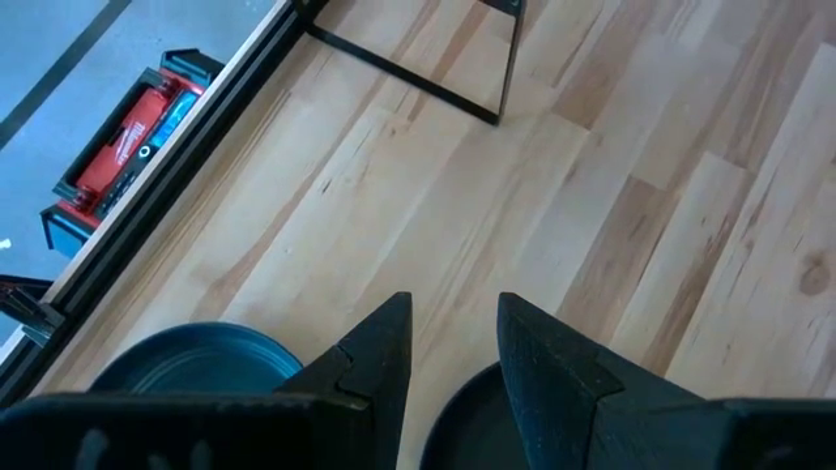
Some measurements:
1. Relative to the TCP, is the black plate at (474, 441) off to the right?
yes
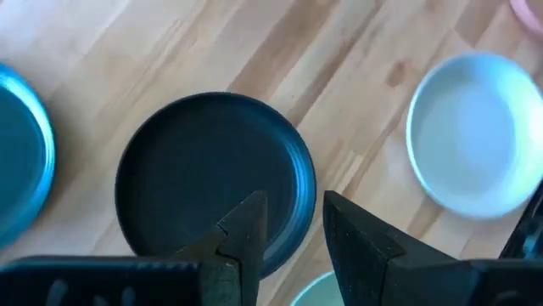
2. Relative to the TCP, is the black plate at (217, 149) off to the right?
no
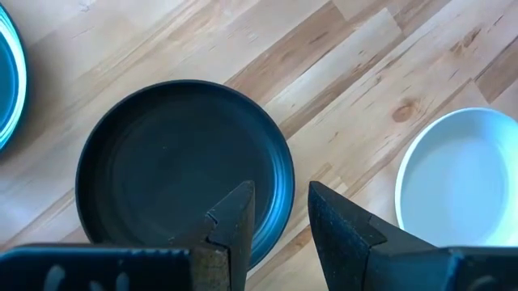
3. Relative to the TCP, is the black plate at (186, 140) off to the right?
no
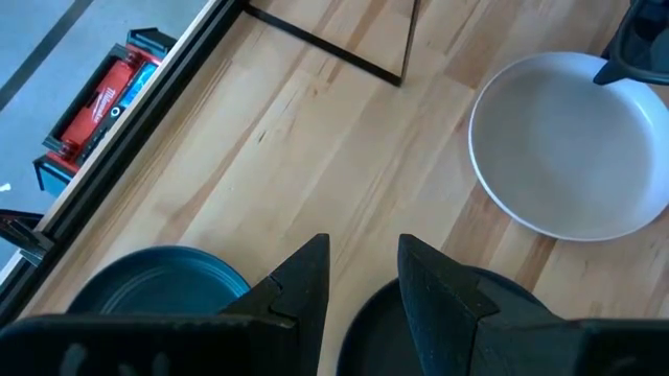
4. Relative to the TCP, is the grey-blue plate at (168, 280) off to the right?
no
